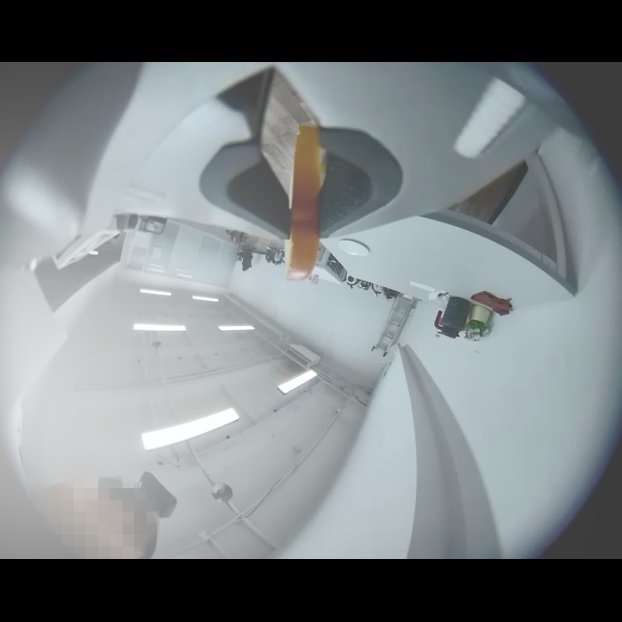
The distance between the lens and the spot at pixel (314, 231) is 0.1 metres.
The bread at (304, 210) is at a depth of 0.1 metres.
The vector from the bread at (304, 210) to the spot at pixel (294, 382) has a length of 3.0 metres.
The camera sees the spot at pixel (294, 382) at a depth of 2.7 metres.
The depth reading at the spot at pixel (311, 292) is 4.7 metres.
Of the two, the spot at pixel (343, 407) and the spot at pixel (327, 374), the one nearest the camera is the spot at pixel (343, 407).
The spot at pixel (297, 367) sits 4.4 metres from the camera.
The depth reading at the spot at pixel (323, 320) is 4.5 metres.
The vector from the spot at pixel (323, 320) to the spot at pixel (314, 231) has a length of 4.4 metres.
